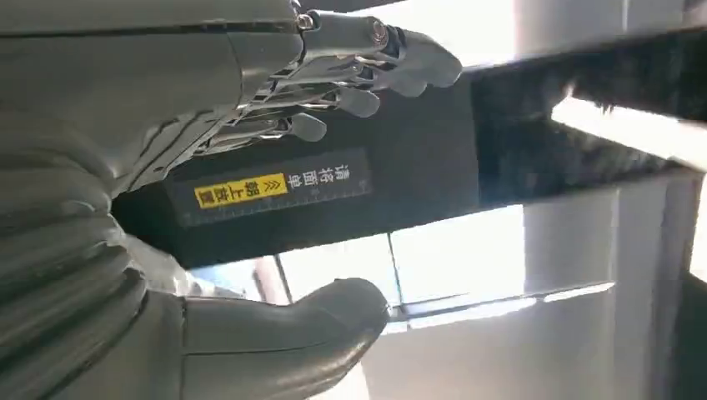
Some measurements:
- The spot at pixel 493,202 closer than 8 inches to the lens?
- No.
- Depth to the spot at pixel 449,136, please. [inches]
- About 12.8 inches.
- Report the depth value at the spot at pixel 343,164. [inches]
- About 12.7 inches.
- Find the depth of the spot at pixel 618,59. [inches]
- About 12.7 inches.
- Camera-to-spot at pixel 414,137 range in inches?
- About 12.7 inches.
